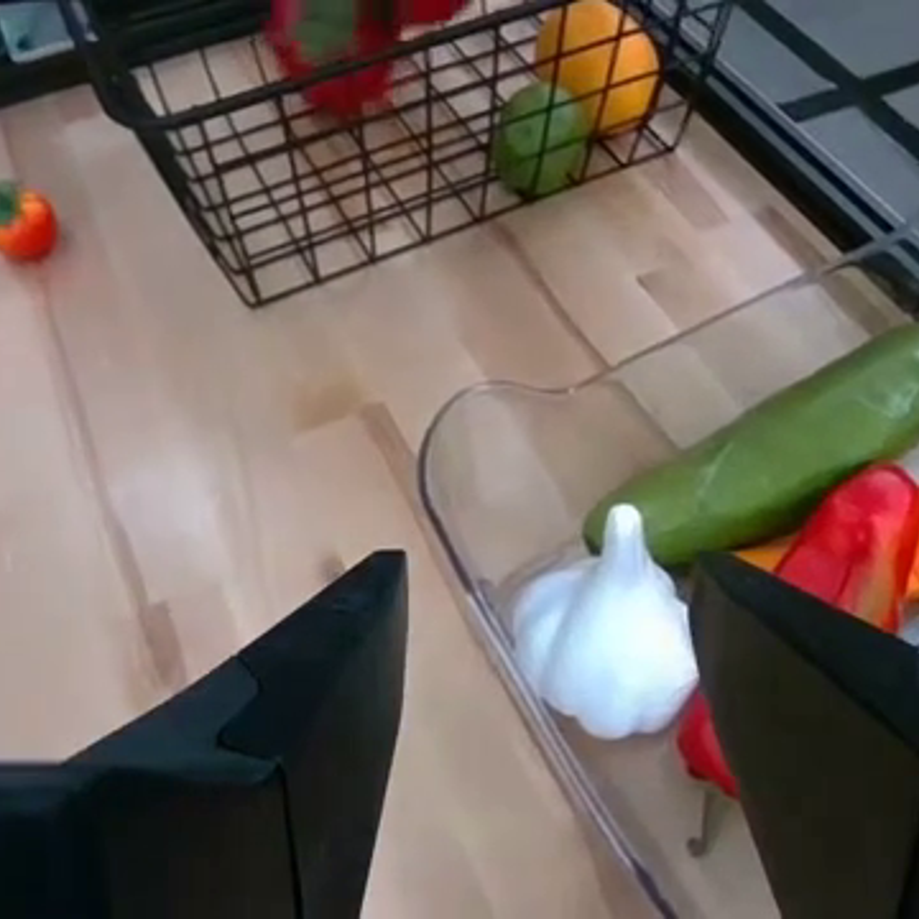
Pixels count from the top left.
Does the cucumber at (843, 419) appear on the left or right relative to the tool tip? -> Right
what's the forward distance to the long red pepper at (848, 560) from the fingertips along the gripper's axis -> 0.130 metres
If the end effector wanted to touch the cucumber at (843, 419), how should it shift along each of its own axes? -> Right: 0.112 metres, down: 0.036 metres and forward: 0.179 metres
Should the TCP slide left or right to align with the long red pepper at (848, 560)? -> Right
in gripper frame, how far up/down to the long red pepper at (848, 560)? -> Down: 0.065 metres
